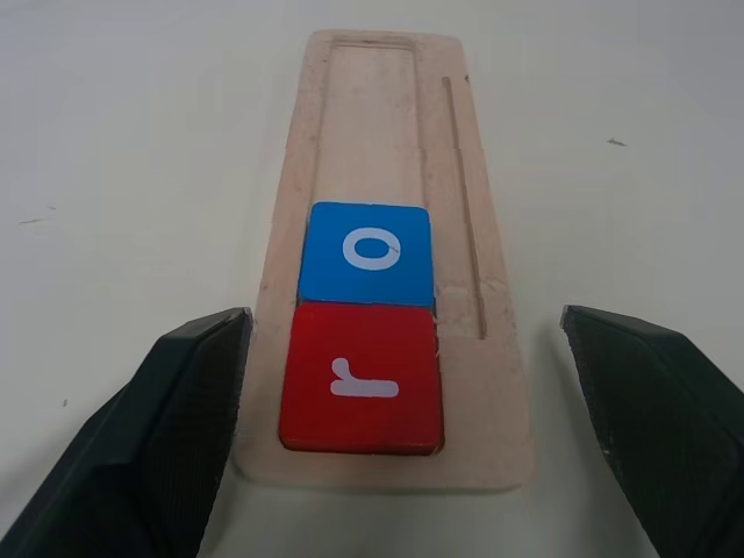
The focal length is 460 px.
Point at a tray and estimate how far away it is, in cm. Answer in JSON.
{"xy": [372, 152], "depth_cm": 14.1}
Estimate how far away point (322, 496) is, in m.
0.09
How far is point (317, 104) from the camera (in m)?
0.15
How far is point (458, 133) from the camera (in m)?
0.15
